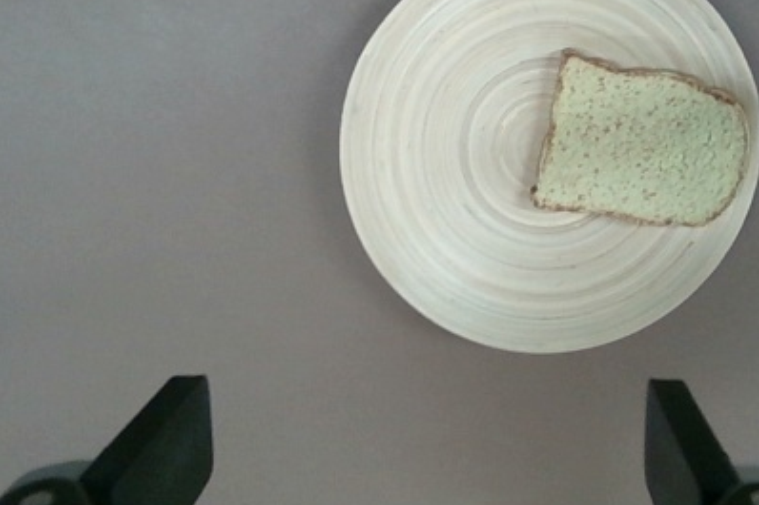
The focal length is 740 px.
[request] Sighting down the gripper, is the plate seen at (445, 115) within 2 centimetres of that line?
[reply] No.
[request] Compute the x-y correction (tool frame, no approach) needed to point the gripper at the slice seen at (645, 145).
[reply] Shift it 13.2 centimetres right and 2.8 centimetres up.
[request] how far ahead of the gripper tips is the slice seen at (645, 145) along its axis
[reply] Looks like 37.0 centimetres.
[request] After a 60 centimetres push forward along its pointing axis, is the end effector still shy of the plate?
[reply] No.
